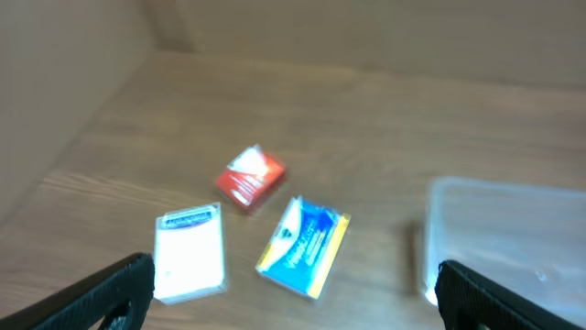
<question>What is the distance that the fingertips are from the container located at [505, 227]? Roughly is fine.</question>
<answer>Approximately 44 centimeters.</answer>
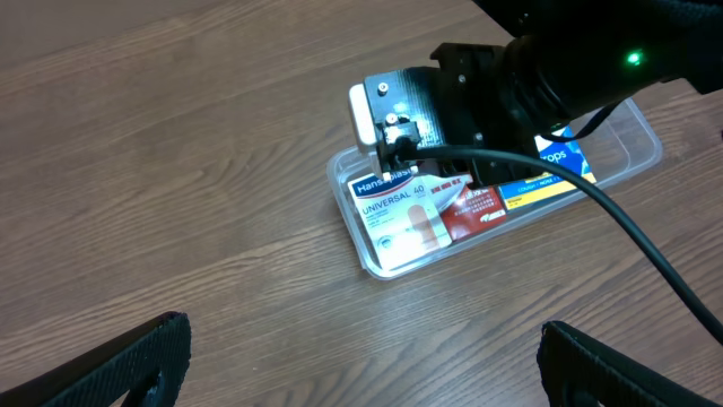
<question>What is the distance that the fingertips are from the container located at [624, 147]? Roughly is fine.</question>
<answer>Approximately 42 centimeters.</answer>
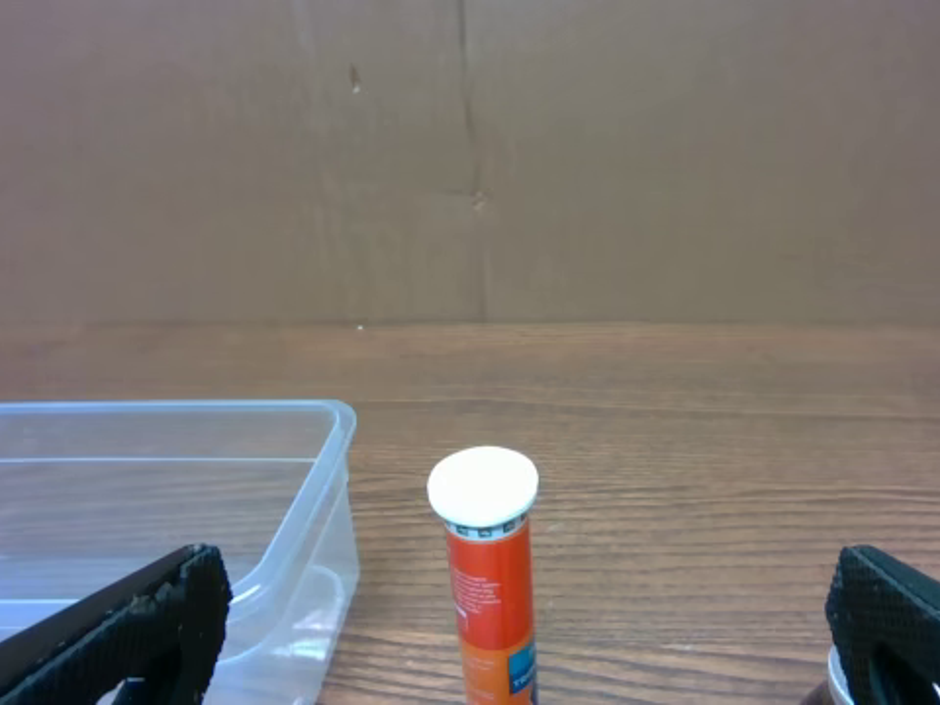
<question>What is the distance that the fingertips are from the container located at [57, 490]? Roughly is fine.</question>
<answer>Approximately 38 centimeters.</answer>
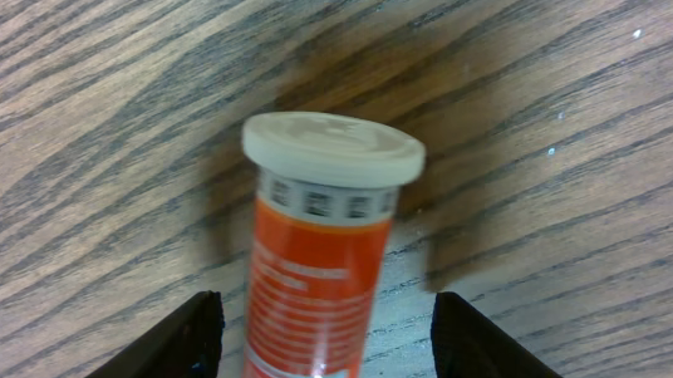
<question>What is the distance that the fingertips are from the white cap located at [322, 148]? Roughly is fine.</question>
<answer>Approximately 4 centimeters.</answer>
